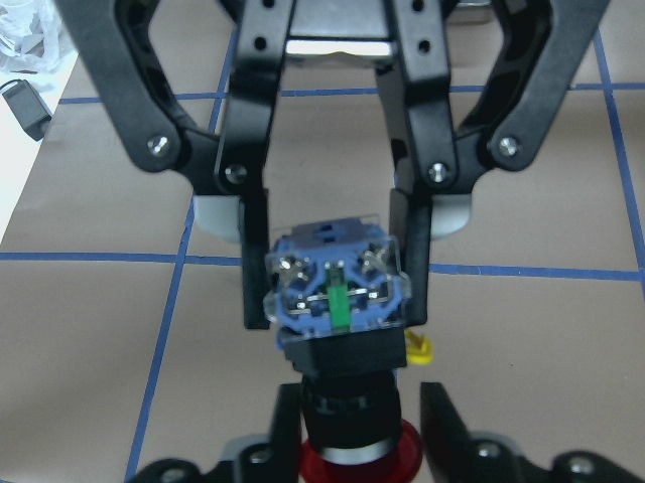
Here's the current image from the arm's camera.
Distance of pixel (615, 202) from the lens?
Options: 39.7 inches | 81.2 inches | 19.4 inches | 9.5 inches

19.4 inches

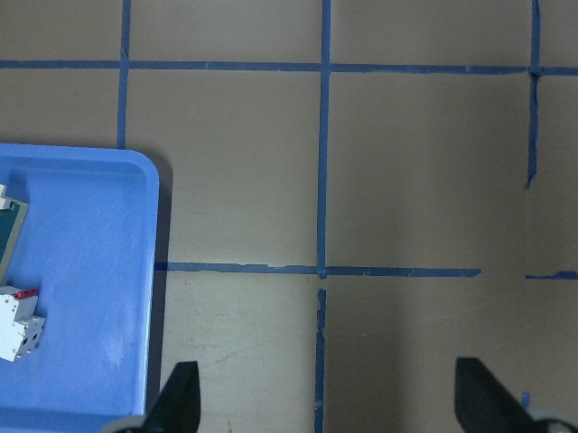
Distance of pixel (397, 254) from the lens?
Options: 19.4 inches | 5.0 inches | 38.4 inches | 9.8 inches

19.4 inches

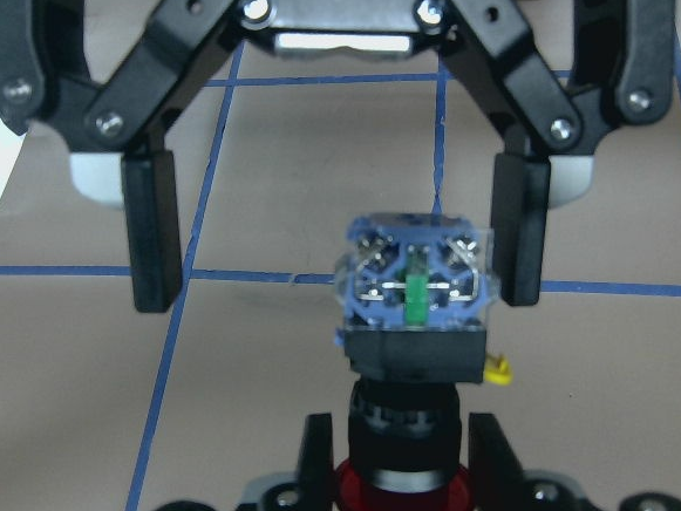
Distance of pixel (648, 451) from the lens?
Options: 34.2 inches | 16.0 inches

16.0 inches

